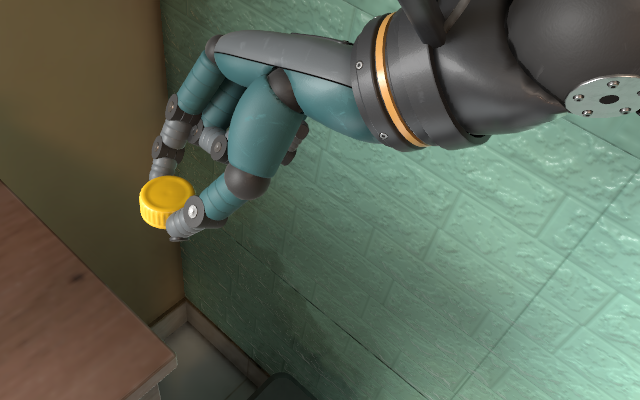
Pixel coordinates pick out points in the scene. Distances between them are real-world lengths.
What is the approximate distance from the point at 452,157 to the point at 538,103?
0.485 m

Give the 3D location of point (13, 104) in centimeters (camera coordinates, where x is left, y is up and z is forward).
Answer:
(45.8, 14.3, 78.9)

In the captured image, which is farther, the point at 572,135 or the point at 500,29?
the point at 572,135

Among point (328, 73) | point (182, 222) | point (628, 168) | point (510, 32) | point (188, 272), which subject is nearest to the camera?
point (510, 32)

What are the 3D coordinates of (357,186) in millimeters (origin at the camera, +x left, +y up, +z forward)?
(-57, 20, 799)

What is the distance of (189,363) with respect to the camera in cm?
155.4

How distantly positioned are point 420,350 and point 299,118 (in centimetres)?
75.5

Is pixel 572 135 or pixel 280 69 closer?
pixel 280 69

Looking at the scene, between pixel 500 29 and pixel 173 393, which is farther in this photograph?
pixel 173 393

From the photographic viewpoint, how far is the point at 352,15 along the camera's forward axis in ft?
2.109

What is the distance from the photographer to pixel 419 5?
0.165 metres

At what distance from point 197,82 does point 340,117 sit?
9.8 centimetres

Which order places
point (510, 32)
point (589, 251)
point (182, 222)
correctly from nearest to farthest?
1. point (510, 32)
2. point (182, 222)
3. point (589, 251)

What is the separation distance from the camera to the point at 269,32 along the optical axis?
25.3cm

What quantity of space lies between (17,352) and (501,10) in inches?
15.48

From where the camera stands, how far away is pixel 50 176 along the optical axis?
920 mm

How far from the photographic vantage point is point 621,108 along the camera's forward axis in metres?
0.176

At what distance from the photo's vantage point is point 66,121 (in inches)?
34.67

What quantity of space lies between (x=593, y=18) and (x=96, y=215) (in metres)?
1.059

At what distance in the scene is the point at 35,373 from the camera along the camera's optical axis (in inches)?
14.96

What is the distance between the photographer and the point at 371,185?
778 millimetres

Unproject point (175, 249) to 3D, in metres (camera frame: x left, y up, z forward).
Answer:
(0.376, -0.129, 1.375)

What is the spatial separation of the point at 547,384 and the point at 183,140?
66.8cm
